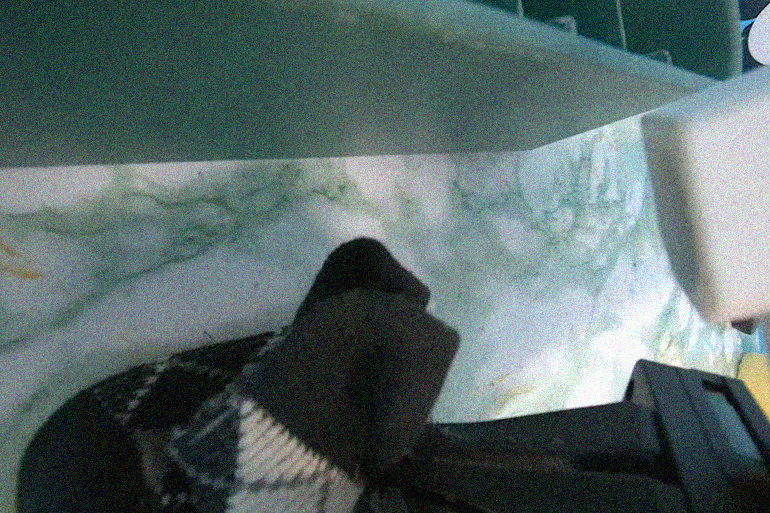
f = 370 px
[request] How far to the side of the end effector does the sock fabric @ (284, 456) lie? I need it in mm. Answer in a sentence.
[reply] The horizontal offset in the image from the tool tip to the sock fabric @ (284, 456) is 16 mm to the left.
